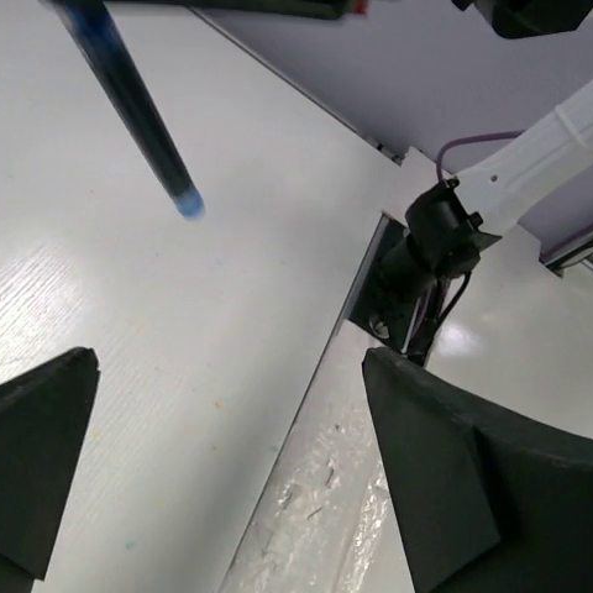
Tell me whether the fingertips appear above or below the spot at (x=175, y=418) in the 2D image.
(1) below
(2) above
2
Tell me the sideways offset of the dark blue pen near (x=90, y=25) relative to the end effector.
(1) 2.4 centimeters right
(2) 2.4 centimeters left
2
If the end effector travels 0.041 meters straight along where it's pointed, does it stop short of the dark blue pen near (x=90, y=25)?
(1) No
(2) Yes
1
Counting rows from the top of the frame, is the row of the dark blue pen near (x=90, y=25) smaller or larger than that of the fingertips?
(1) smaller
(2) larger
1
